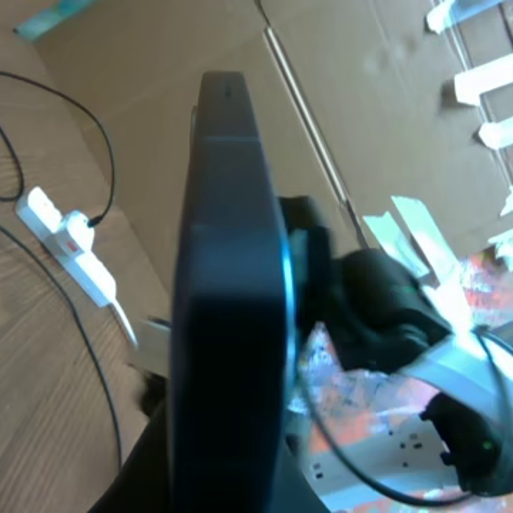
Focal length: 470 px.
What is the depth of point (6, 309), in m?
0.516
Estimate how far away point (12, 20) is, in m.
0.887
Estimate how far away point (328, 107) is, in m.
0.933
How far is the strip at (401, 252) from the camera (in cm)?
104.3
